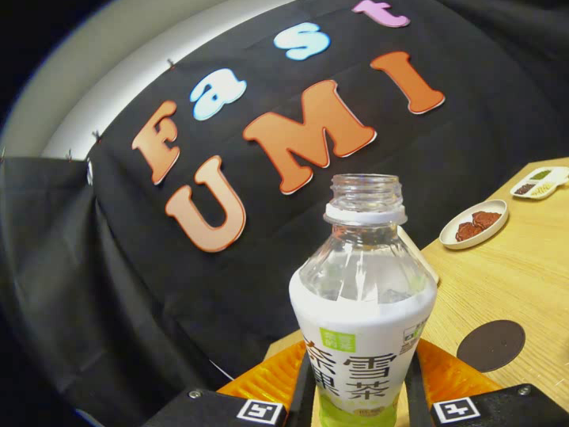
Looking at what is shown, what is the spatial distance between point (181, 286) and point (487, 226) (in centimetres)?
100.9

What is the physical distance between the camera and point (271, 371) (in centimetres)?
10.3

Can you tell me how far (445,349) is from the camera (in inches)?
10.21

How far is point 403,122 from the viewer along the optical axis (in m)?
0.721

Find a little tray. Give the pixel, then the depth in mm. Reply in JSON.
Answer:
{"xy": [542, 183], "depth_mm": 425}

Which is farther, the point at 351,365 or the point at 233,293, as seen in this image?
the point at 233,293

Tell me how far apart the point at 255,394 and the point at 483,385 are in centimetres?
9.5

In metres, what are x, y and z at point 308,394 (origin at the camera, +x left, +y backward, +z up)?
(-0.003, -0.087, -0.090)

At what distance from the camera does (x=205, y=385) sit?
28.28 inches

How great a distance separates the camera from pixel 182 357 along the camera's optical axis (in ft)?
2.513

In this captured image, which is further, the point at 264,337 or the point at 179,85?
the point at 179,85

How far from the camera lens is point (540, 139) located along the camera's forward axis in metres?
0.589

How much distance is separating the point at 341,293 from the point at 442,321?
36.4 cm

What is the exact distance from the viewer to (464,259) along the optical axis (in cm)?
43.6

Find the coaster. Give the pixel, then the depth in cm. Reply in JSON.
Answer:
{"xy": [490, 346], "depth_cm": 20.4}

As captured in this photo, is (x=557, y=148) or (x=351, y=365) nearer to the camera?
(x=351, y=365)

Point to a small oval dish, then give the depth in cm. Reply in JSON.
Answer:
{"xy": [474, 224], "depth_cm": 52.1}

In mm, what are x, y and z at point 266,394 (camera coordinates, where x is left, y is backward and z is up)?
(15, -84, -84)

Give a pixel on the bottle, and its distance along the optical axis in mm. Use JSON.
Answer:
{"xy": [362, 307], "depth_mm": 76}

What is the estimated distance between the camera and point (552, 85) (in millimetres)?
508

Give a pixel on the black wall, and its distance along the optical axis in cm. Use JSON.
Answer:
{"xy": [165, 282], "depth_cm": 91.6}

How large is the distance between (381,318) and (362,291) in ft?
0.040
